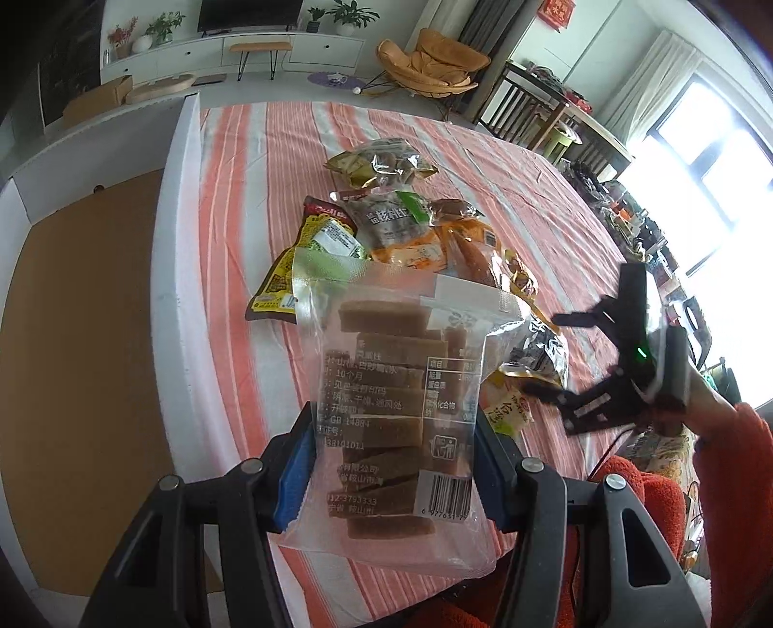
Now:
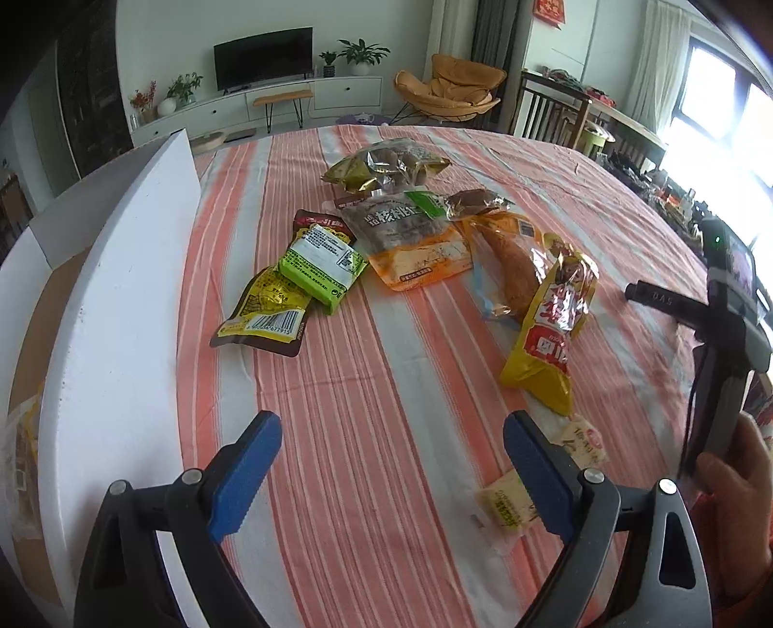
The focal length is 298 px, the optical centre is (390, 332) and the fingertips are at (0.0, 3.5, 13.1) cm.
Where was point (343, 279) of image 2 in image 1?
[354, 271]
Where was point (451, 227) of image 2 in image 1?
[432, 231]
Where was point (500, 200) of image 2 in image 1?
[473, 211]
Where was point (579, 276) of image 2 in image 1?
[525, 289]
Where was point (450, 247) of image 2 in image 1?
[430, 248]
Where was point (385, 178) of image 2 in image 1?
[382, 177]
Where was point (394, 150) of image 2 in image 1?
[395, 156]
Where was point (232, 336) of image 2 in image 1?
[267, 312]
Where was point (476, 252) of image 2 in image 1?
[450, 256]
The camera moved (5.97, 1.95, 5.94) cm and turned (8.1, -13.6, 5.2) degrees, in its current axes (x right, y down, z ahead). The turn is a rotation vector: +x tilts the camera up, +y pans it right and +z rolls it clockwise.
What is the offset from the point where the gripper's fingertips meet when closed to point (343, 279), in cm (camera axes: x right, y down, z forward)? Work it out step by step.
Match in image 1: (354, 271)
Lens distortion: small
Corrected for the turn = (354, 271) rotated by (-8.1, 13.6, -5.2) degrees = (422, 314)
Shift in x = 422 - 343 = 79 px
Pixels from centre = 422 - 390 = 32 px
Depth = (focal length × move right - pixels from centre × move ahead) / shift = (298 × 5.97 - 32 × 5.94) / 79 = (1779.06 - 190.08) / 79 = 1588.98 / 79 = 20.1 cm
Right of the camera = (x - centre x) × depth / focal length = (343 - 390) × 20.1 / 298 = -3.2 cm
Down from the camera = (y - centre y) × depth / focal length = (279 - 332) × 20.1 / 298 = -3.6 cm
From the fingertips = (right, down, depth) - fingertips = (-3.2, -3.6, 20.1) - (0.0, 3.5, 13.1) = (-3.2, -7.1, 7.0) cm
Between the fingers? no
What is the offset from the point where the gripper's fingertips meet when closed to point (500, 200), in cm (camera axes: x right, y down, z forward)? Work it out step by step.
Match in image 1: (473, 211)
Lens distortion: too large to triangulate
Estimated depth ≈ 28.2 cm
Right of the camera ≈ 11.8 cm
Down from the camera ≈ -14.1 cm
From the fingertips = (right, down, depth) - fingertips = (11.8, -14.1, 28.2) - (0.0, 3.5, 13.1) = (11.8, -17.6, 15.1) cm
Between the fingers? no
